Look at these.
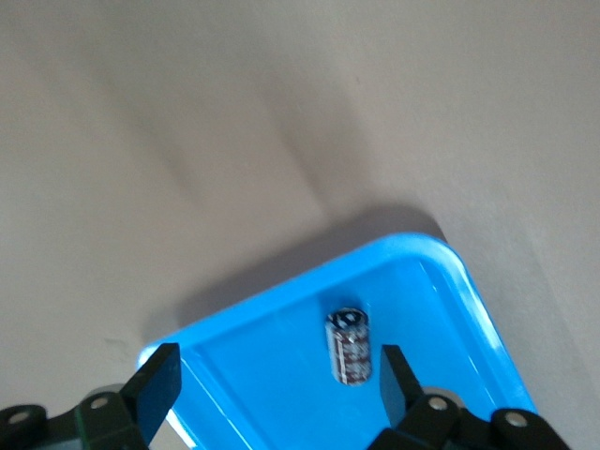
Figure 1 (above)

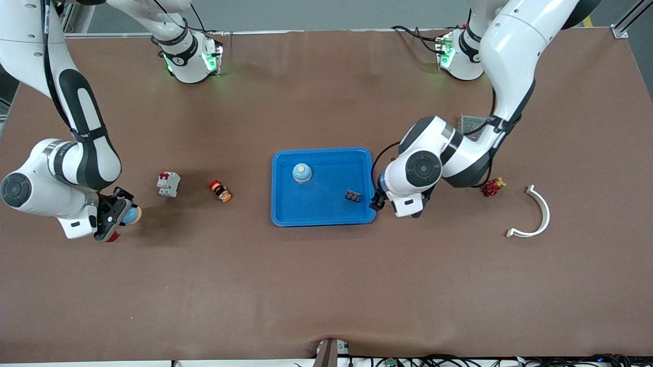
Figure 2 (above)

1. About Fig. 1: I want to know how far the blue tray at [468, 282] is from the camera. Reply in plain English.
The blue tray at [468, 282] is at a depth of 21.5 centimeters.
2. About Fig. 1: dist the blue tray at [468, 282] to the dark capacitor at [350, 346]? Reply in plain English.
The direct distance between the blue tray at [468, 282] and the dark capacitor at [350, 346] works out to 8.7 centimeters.
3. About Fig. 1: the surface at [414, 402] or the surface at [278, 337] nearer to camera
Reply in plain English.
From the camera's viewpoint, the closer of the surface at [414, 402] and the surface at [278, 337] is the surface at [414, 402].
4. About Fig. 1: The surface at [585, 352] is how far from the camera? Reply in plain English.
The distance from the camera to the surface at [585, 352] is 25.1 centimeters.
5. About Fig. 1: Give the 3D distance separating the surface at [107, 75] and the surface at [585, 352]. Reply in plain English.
The distance from the surface at [107, 75] to the surface at [585, 352] is 38.0 centimeters.
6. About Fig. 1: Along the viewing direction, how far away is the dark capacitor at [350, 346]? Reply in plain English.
The camera sees the dark capacitor at [350, 346] at a depth of 24.6 centimeters.
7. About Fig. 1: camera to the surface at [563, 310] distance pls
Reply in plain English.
In camera coordinates, the surface at [563, 310] has a depth of 24.3 centimeters.
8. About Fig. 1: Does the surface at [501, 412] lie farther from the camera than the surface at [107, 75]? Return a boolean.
false
